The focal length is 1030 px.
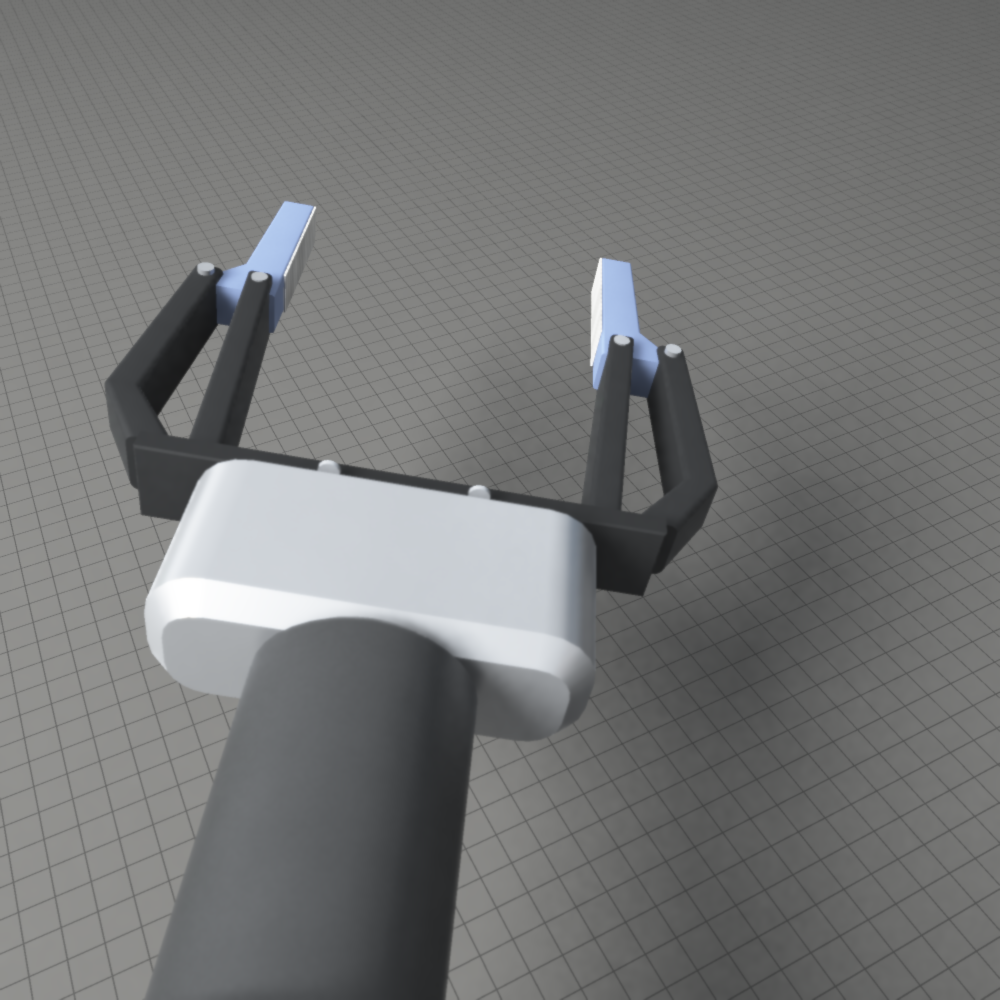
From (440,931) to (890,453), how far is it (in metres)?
0.309

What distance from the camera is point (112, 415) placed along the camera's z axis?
0.811 feet

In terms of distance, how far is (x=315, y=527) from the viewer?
210 millimetres

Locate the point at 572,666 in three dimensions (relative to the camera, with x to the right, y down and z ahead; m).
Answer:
(0.014, 0.033, 0.201)

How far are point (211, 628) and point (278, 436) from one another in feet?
0.757

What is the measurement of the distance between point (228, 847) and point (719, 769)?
18.1cm

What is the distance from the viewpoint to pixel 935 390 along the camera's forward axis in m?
0.439

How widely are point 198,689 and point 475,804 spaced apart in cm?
11.1

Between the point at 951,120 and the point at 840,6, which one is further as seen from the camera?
the point at 840,6

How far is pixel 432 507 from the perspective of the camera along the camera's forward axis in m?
0.220

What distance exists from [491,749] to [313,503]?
124 millimetres

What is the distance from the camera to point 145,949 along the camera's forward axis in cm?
26.5

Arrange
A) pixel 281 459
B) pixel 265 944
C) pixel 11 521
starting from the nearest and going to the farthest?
pixel 265 944 → pixel 281 459 → pixel 11 521

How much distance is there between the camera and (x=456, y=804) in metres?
0.177

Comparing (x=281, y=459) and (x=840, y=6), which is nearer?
(x=281, y=459)

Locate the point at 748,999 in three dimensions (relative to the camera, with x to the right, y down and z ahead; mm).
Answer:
(61, 123, 254)

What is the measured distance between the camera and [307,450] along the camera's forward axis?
16.27 inches

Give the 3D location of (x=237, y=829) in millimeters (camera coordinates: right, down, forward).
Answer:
(-41, 51, 160)

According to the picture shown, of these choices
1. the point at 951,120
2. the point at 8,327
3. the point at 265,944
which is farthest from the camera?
the point at 951,120

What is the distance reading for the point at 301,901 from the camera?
14.8cm

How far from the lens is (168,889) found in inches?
10.90

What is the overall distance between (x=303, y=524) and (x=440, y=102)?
53.8cm
